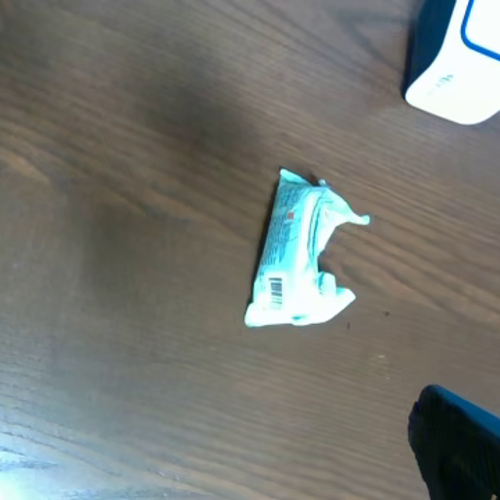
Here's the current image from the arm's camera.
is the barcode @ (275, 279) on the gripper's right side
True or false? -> True
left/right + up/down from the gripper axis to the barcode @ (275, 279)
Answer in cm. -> 6.1 centimeters right / 9.5 centimeters down
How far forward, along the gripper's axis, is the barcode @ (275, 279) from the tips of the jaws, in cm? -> 22.2 centimeters
